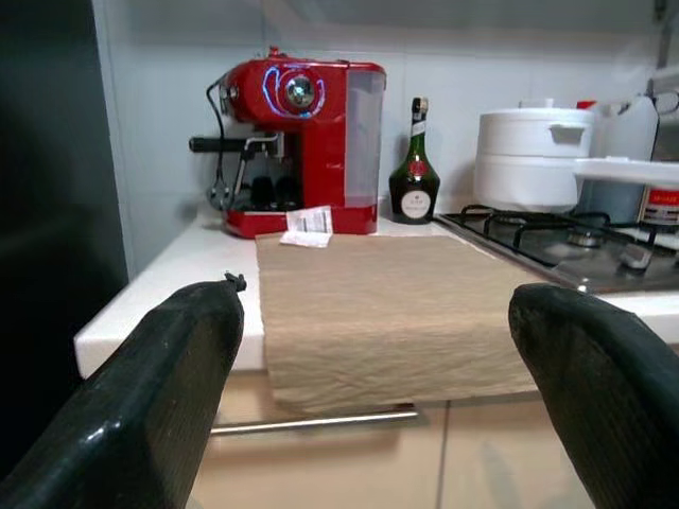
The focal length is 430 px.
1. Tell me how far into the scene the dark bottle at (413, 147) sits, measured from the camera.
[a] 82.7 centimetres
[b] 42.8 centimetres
a
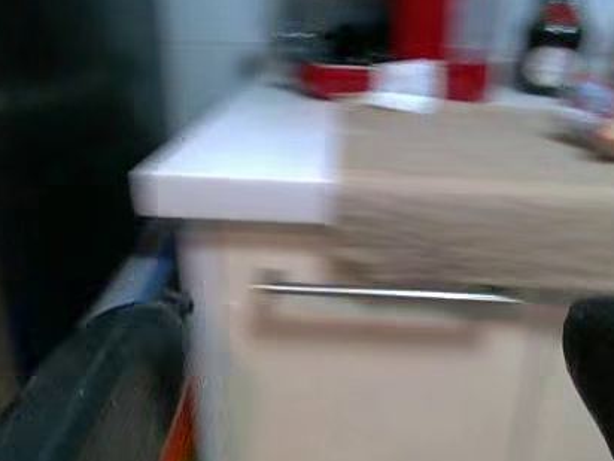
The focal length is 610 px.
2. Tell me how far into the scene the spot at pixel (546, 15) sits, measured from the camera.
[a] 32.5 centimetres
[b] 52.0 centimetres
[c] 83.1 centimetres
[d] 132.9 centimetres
c
